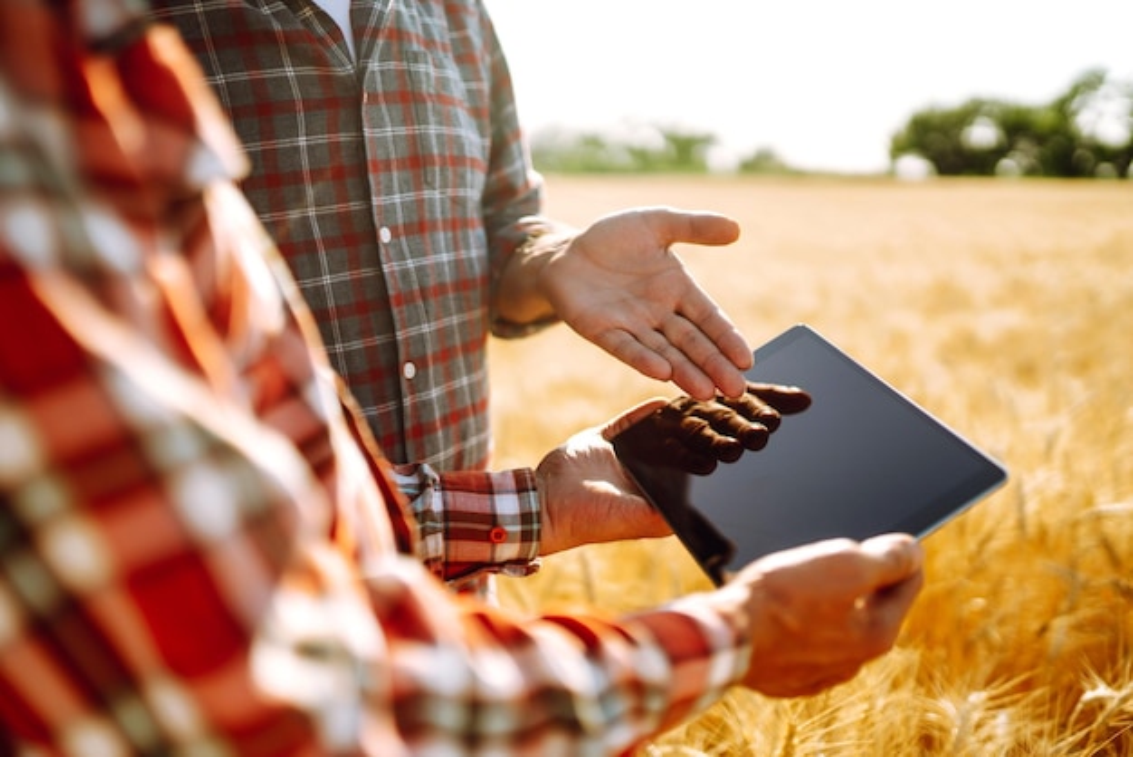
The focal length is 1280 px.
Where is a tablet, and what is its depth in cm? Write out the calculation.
Position in the image: (818, 466)
Endpoints: (648, 498), (992, 459)
Size in pixels = √((992 − 648)² + (498 − 459)²) = 346 px
Real size ≈ 23.5 cm
Distance from the camera = focal length × real size / size in pixels = 1280 × 23.5 / 346 = 86.9 cm
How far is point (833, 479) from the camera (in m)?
0.879
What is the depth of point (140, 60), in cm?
56.3
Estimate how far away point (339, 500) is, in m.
0.609
